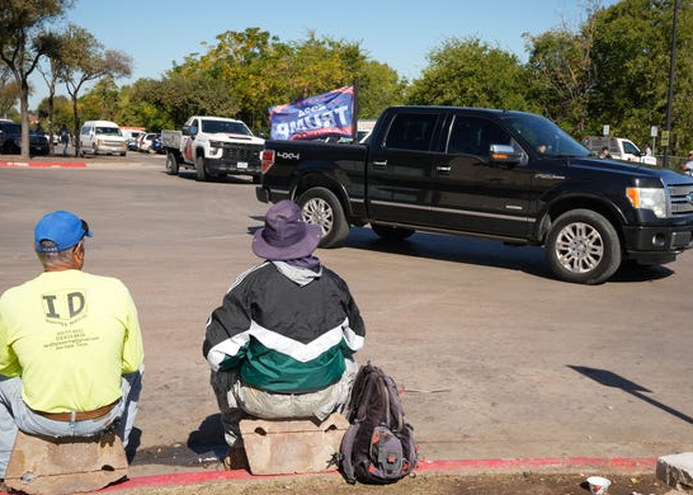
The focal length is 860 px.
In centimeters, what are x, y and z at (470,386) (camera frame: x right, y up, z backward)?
(88, -99, -611)

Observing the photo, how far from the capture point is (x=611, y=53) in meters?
46.2

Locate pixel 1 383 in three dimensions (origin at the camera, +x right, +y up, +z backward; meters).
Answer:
(-1.58, -0.63, -3.96)

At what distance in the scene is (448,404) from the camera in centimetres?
569

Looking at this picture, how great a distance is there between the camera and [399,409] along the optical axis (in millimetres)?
4287

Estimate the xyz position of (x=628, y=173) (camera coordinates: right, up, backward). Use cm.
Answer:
(344, 90, -1043)

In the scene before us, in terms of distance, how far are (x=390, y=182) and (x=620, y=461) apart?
772 cm

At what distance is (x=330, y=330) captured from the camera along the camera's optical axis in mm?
4170

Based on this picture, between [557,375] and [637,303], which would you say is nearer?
[557,375]

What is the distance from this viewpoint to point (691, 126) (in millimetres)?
42286

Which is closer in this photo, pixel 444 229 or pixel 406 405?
pixel 406 405

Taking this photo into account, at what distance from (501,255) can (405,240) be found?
188cm

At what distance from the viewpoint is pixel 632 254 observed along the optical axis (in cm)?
1034

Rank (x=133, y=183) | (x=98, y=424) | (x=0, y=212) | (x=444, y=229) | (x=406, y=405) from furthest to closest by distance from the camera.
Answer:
(x=133, y=183)
(x=0, y=212)
(x=444, y=229)
(x=406, y=405)
(x=98, y=424)

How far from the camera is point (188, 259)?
37.5 ft

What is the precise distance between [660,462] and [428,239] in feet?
35.0

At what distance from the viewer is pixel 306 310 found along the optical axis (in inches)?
162

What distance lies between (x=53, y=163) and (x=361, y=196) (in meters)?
27.7

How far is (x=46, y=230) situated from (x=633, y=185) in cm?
799

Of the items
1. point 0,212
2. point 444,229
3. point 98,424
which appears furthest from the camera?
point 0,212

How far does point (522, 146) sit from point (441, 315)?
139 inches

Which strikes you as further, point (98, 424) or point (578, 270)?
point (578, 270)

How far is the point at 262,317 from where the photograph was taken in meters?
4.07
